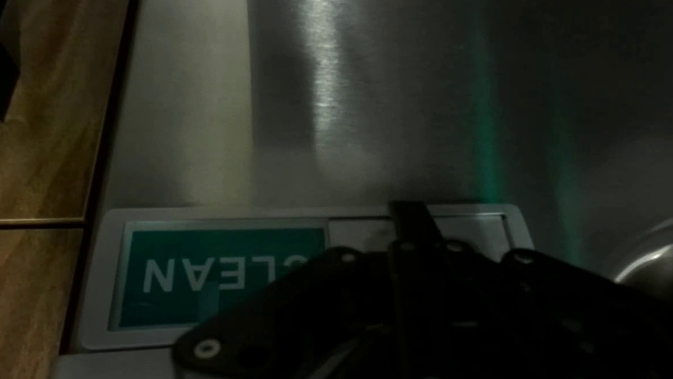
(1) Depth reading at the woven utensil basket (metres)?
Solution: not in this picture
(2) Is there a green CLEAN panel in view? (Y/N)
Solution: Y
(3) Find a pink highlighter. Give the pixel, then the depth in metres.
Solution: can't see any pink highlighter
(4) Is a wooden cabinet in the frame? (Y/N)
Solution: Y
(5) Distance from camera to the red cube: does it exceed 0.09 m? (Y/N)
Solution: not in this picture
